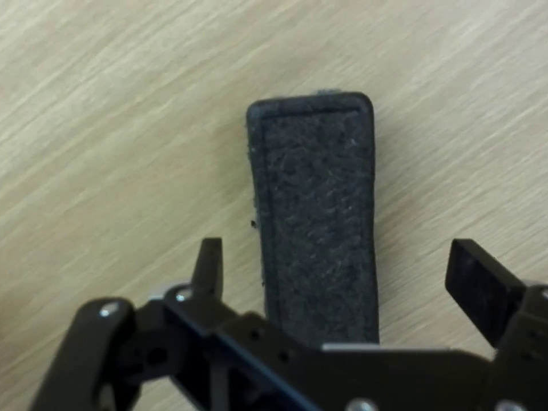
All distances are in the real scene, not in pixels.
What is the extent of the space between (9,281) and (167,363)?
13.5 cm

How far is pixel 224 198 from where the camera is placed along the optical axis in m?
0.197

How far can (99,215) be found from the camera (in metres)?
0.196

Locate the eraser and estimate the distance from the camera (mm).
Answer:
[317,212], 171 mm

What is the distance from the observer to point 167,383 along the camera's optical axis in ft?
0.732

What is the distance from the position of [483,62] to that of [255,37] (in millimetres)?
99

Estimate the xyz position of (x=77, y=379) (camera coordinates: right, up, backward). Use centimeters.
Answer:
(-3.9, -3.5, -8.2)

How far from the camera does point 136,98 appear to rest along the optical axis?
0.184m

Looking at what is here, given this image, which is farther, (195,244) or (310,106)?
(195,244)

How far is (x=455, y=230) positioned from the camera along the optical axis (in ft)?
0.672

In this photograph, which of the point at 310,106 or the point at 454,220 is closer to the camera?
the point at 310,106

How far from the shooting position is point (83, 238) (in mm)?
199

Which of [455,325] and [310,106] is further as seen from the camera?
[455,325]

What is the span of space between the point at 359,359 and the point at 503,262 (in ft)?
0.492

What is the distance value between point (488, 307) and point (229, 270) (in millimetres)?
115

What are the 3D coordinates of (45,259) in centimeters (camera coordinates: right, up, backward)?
(-11.2, -2.6, -20.0)

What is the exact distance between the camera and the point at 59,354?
0.089m

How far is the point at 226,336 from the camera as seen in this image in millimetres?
90
